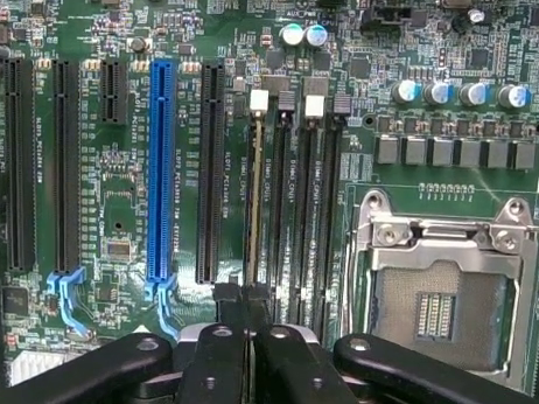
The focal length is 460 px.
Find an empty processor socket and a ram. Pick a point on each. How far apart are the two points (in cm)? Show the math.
Empty processor socket: pixel (442, 297), depth ≈ 18.6 cm
Ram: pixel (254, 203), depth ≈ 18.6 cm
Gap in the image plane ≈ 8.6 cm
Depth gap = 18.6 − 18.6 = 0.0 cm
Distance = √(gap in the image plane² + depth gap²) = √(8.6² + 0.0²) = 8.6 cm
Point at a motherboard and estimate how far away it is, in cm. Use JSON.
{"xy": [191, 16], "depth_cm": 18.4}
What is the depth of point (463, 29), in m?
0.17
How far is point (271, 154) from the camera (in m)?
0.19
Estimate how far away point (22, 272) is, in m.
0.20
